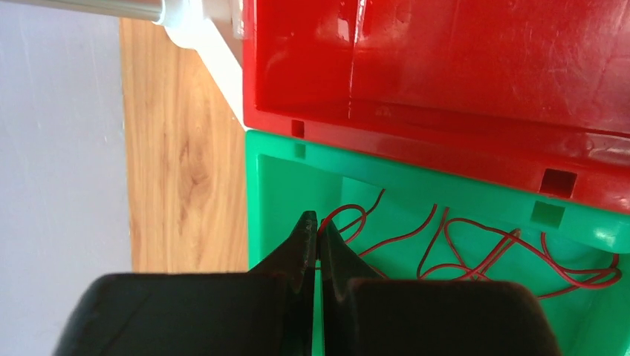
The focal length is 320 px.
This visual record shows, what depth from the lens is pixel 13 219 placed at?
36.0 centimetres

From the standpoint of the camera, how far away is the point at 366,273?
0.082 meters

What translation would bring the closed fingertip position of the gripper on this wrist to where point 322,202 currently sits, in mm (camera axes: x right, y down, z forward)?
(2, -5, 55)

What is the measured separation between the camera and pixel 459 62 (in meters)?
0.157

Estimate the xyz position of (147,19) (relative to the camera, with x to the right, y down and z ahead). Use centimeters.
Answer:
(-12.3, -11.4, 22.4)

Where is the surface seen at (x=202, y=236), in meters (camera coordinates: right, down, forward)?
(-0.132, 0.062, 0.357)

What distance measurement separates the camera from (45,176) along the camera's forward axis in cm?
36.6

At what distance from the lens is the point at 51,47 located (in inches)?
12.56

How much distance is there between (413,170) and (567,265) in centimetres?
10.7

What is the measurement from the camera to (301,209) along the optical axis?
188mm

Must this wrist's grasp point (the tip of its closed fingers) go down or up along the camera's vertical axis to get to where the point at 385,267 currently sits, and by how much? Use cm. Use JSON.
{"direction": "down", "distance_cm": 3.9}

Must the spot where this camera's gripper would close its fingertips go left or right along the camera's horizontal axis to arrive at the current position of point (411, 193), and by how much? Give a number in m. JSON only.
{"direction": "right", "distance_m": 0.031}

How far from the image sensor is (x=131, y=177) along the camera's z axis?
432 millimetres

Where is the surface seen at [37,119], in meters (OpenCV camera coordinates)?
(-0.301, -0.065, 0.337)

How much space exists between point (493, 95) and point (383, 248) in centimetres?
11.2

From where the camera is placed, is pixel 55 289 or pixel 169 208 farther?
pixel 55 289

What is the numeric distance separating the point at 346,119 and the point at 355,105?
0.046m

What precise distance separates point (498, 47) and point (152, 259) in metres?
0.481

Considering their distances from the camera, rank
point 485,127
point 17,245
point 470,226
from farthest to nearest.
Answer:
point 17,245, point 470,226, point 485,127

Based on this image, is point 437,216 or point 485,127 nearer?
point 485,127

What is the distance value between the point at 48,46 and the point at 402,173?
38.9cm

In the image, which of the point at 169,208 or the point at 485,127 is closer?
the point at 485,127

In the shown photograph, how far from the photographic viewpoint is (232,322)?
0.031 meters

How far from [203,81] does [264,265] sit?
24.7cm

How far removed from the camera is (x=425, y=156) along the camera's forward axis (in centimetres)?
10.3

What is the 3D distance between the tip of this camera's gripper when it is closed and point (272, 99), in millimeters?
61

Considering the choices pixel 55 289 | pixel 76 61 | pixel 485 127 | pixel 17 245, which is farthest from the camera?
pixel 55 289
